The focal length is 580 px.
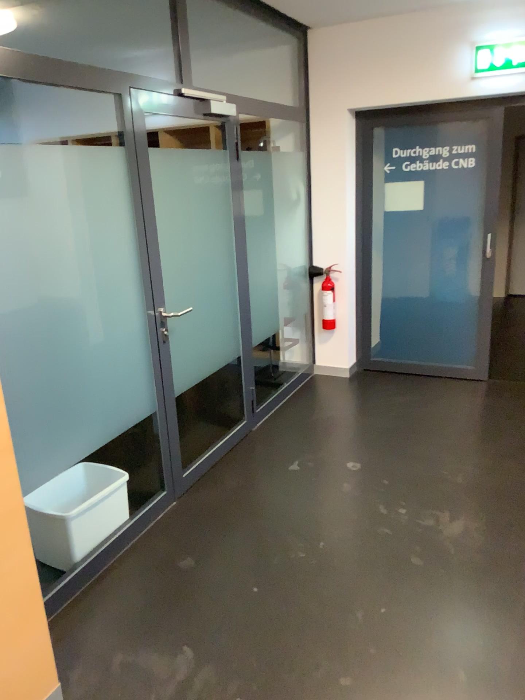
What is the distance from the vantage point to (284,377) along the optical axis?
4637 mm

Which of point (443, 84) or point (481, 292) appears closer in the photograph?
point (443, 84)

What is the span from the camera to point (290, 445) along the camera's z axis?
358cm

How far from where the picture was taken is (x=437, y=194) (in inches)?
170

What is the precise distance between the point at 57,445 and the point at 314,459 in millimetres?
1613

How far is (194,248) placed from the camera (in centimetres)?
309

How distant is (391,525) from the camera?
272cm

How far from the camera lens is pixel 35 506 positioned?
2.52 metres

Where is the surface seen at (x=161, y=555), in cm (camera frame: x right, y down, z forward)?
(-45, 96, 260)

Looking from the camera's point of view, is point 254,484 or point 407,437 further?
point 407,437

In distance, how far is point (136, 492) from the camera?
10.2 ft

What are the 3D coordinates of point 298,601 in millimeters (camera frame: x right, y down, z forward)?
(144, 1018, 2270)

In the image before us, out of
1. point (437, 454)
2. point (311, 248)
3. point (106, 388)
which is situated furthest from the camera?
point (311, 248)

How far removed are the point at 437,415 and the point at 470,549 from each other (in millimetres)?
1477

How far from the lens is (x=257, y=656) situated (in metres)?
2.02

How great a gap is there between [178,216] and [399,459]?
6.04ft

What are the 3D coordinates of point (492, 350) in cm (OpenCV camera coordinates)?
(178, 6, 445)

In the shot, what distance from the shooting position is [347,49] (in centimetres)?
410

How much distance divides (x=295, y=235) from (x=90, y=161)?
251 centimetres

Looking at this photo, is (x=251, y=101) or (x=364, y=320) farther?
(x=364, y=320)

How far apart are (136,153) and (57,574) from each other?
188cm

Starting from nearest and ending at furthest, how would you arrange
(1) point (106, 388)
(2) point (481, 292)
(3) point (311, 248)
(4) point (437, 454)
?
1. (1) point (106, 388)
2. (4) point (437, 454)
3. (2) point (481, 292)
4. (3) point (311, 248)

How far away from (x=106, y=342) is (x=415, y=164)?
2.90 meters
